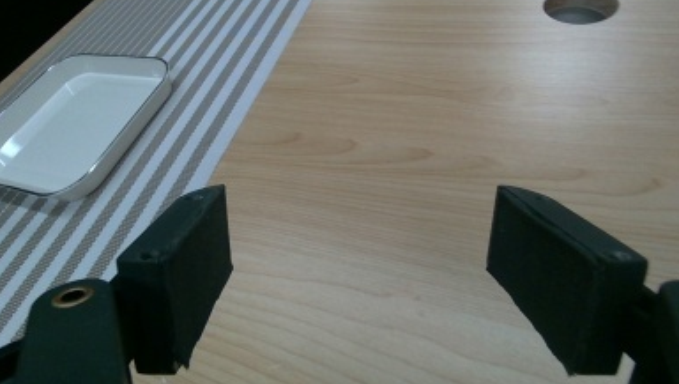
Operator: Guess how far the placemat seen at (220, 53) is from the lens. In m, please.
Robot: Depth: 0.351 meters.
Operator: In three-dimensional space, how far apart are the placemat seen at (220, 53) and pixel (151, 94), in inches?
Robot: That's roughly 3.1 inches.
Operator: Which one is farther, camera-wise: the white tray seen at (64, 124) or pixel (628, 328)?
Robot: The white tray seen at (64, 124) is further.
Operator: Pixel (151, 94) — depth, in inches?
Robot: 12.2 inches from the camera.
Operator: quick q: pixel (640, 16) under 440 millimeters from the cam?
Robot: yes
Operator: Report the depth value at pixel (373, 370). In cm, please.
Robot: That's 17.8 centimeters.
